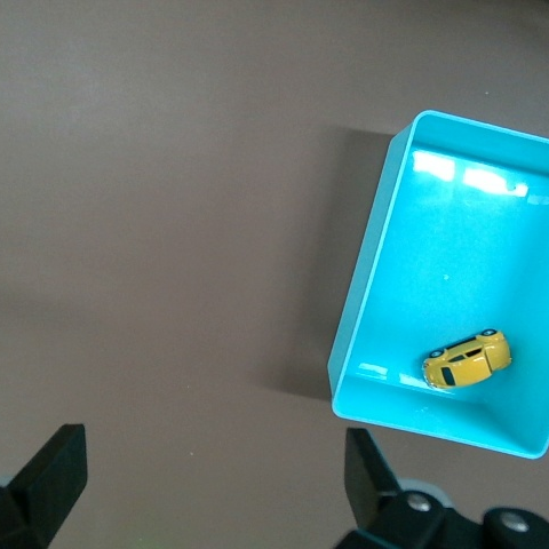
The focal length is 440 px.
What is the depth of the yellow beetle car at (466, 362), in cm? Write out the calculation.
Actual span ≈ 10.5 cm
Edge pixels: (425, 379), (508, 345)
Span in pixels = sqrt((508 - 425)^2 + (379 - 345)^2) = 90 px
Distance from the camera = focal length * actual span / span in pixels = 440 * 10.5 / 90 = 51.3 cm
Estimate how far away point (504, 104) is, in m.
0.512
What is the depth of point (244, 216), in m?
0.532
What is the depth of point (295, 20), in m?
0.494
